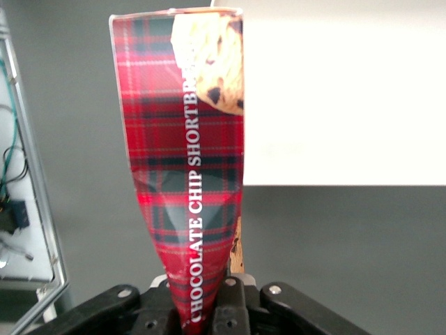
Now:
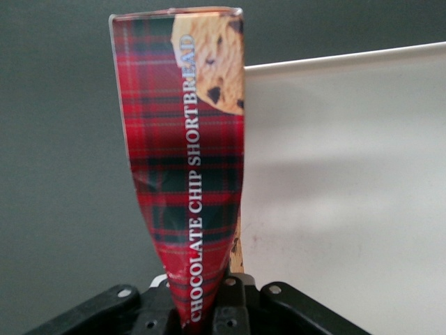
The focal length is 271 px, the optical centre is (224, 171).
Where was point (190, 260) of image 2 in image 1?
moved
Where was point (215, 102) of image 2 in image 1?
moved
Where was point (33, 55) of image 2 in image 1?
out of view
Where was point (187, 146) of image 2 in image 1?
moved
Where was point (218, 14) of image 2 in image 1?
moved
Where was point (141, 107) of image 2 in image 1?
moved
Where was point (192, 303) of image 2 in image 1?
moved
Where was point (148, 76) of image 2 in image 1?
moved
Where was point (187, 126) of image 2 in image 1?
moved
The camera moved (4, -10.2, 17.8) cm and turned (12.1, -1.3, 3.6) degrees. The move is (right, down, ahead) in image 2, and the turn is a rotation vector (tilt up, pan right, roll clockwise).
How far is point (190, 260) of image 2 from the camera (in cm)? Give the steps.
In image 1: it moved, so can't triangulate
Estimated depth: about 9.4 cm
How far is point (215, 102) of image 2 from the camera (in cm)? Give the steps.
In image 1: it moved, so can't triangulate
Estimated depth: about 8.7 cm
